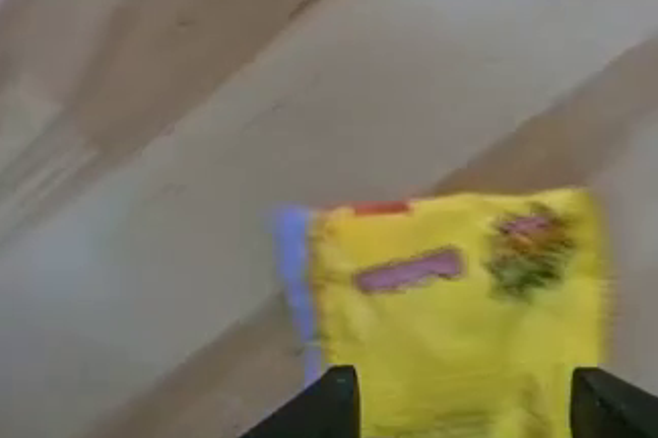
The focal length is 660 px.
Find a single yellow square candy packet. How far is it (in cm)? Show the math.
Position in the image: (457, 325)
Opposite edges: (305, 347), (613, 325)
Span in the image = sqrt((613 - 305)^2 + (347 - 325)^2) = 309 px
Real span: about 7.8 cm
Distance = focal length * real span / span in the image = 660 * 7.8 / 309 = 16.7 cm
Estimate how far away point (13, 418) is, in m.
0.165
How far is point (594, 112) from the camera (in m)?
0.151
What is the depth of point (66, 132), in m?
0.139
